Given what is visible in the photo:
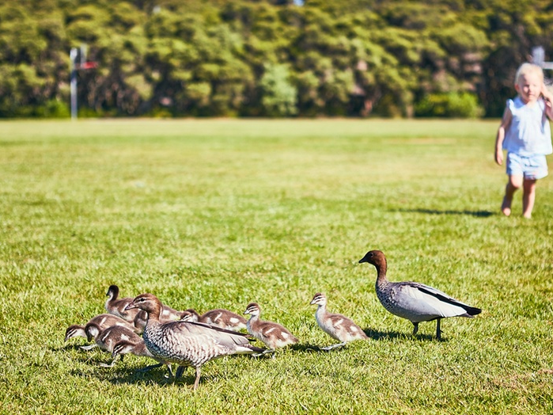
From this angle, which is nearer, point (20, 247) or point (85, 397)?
point (85, 397)

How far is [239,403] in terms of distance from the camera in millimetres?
4731

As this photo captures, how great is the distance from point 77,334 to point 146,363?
605 mm

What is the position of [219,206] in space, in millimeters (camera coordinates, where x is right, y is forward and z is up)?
(-1075, 14155, 22)

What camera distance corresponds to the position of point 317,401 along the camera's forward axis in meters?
4.72

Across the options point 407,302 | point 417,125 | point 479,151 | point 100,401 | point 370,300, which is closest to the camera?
point 100,401

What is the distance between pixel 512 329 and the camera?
6.16 meters

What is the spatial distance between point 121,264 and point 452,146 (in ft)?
92.6

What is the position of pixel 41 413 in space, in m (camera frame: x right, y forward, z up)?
(-1.45, 4.65, -1.26)

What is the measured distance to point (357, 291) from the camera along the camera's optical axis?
7600 millimetres

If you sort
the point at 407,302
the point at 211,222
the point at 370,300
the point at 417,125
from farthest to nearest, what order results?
the point at 417,125 → the point at 211,222 → the point at 370,300 → the point at 407,302

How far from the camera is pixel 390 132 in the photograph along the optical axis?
169ft

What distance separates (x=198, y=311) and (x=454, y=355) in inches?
93.5

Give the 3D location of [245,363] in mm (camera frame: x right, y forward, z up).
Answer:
(-225, 5470, -1136)

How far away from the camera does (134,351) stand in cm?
536

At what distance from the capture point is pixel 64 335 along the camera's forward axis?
612 centimetres

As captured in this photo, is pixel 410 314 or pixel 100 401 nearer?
pixel 100 401

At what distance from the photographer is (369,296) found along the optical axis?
7367mm

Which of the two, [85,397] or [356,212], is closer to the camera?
[85,397]

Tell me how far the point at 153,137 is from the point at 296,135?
9666 mm

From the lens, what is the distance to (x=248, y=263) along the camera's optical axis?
8959mm

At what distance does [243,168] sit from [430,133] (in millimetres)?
28996

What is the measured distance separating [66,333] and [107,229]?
5.60 m
